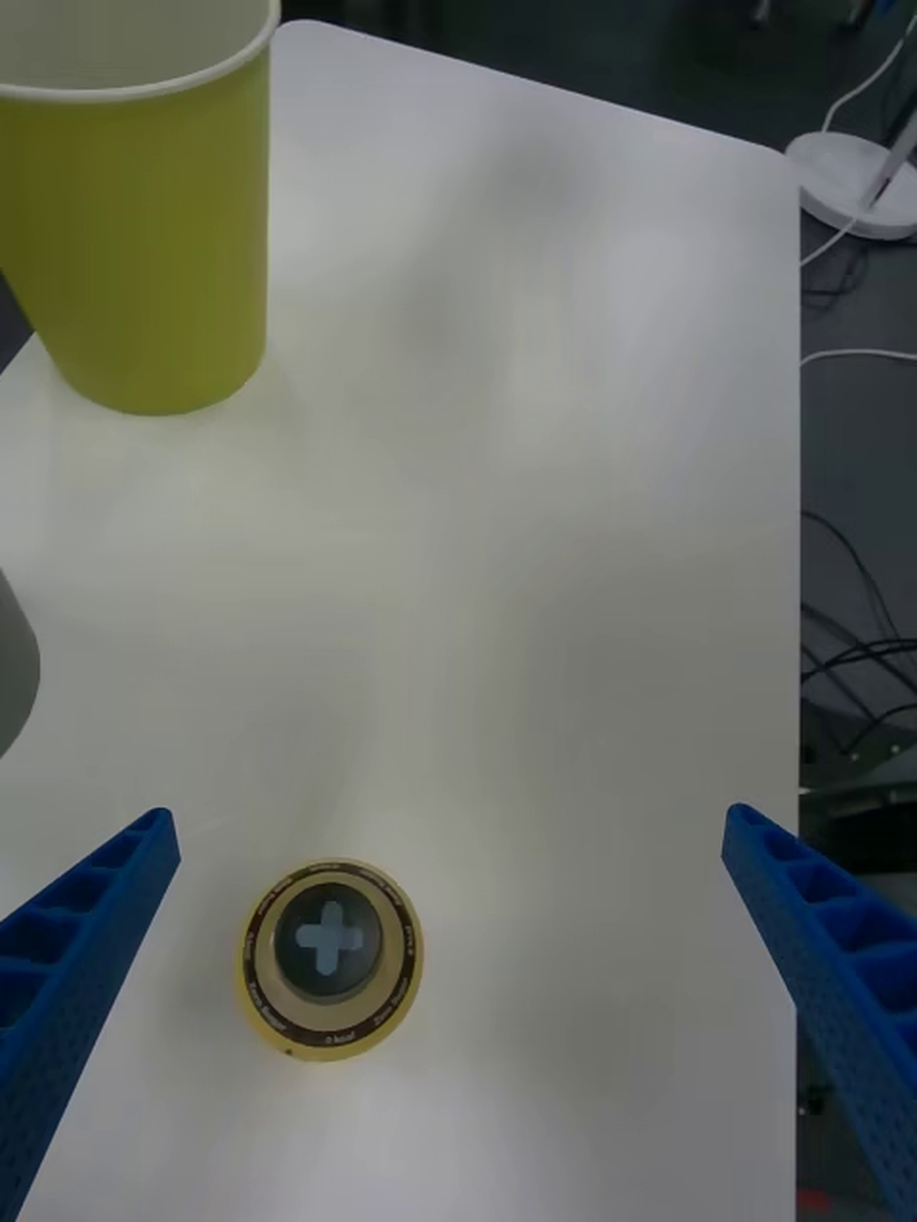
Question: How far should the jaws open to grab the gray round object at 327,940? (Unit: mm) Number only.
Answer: 28

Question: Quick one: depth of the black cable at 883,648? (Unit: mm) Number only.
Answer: 1452

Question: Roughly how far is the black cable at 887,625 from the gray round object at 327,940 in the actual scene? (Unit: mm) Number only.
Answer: 1598

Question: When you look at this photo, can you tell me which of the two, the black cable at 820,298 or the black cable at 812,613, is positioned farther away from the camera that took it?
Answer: black cable at 820,298

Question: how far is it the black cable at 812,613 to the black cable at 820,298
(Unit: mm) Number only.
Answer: 1021

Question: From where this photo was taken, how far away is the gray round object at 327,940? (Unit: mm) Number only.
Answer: 201

